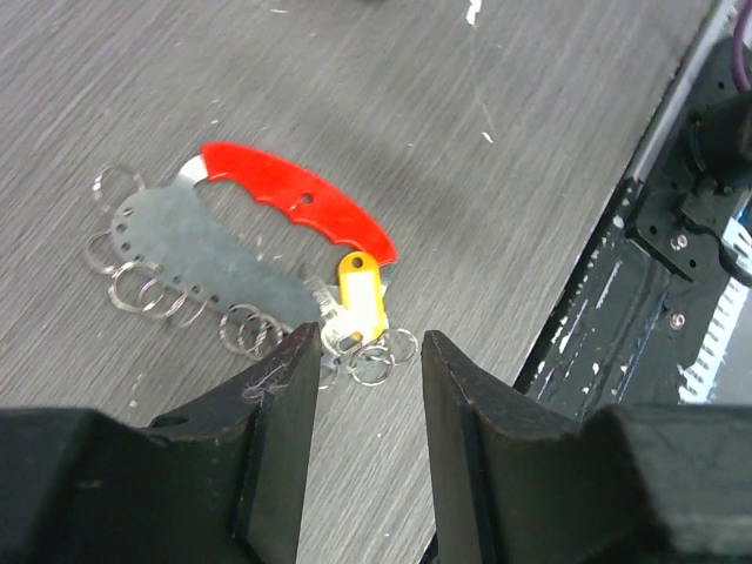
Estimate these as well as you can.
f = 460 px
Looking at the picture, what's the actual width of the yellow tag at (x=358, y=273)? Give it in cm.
2.2 centimetres
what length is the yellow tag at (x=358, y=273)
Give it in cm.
4.9 centimetres
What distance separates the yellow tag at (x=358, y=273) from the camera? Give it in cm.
25.0 centimetres
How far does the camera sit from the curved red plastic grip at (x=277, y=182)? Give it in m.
0.245 metres
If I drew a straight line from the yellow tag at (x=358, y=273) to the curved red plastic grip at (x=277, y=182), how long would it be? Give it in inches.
2.5 inches
